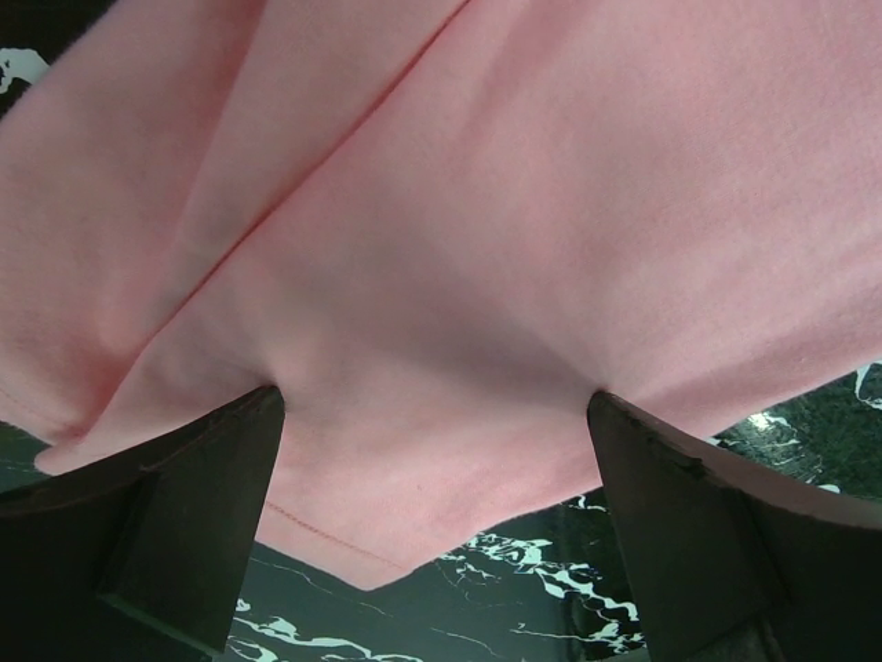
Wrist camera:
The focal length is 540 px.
[INFO] fingertips to the pink cloth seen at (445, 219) along approach axis (centimeters): 1.0
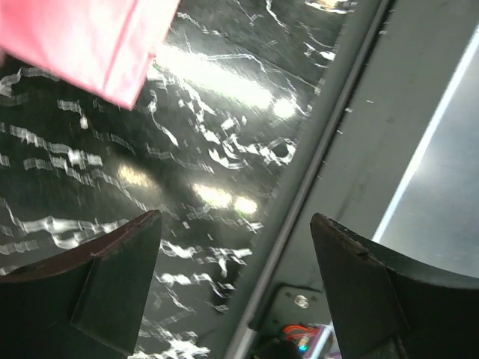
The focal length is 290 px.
[INFO] fingertips to the pink cloth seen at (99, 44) along approach axis (centimeters): 15.1
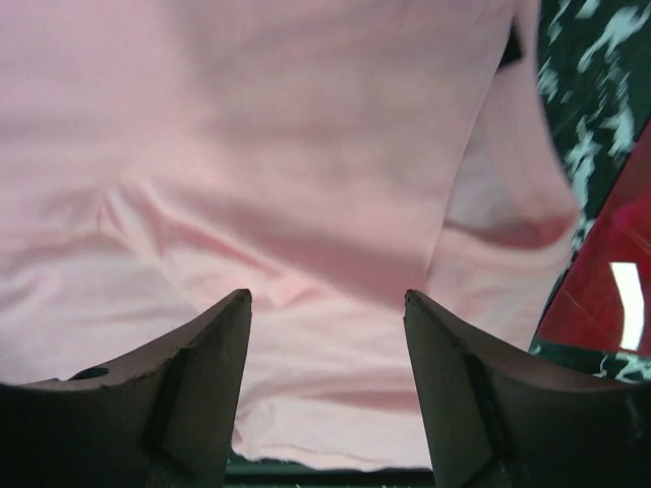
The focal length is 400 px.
[INFO] fingertips to the pink cloth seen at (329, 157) along approach axis (centimeters): 6.8
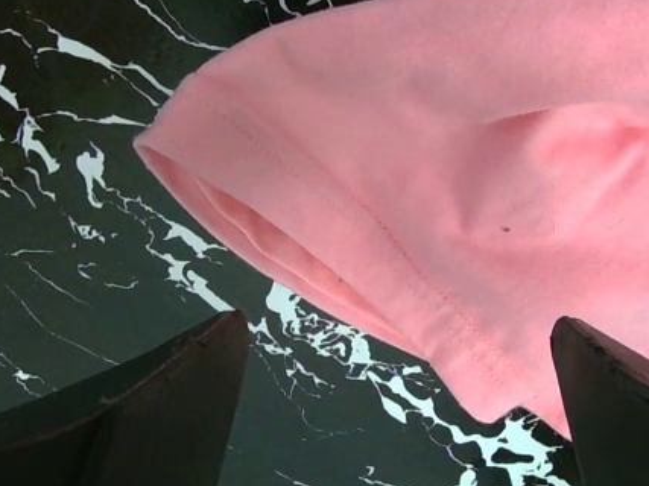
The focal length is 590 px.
[INFO] fingertips to the pink cloth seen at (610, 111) along approach axis (centimeters): 4.8
